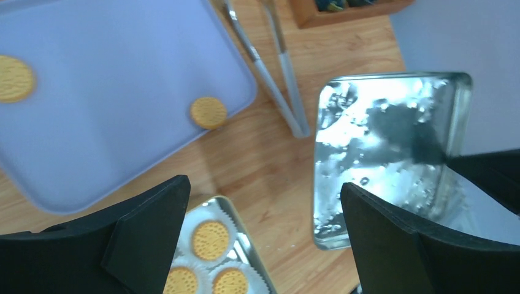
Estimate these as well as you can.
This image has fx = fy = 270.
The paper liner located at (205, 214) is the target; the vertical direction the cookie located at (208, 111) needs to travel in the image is down.
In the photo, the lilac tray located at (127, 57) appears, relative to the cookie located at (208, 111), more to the left.
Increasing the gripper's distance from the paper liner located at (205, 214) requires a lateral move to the right.
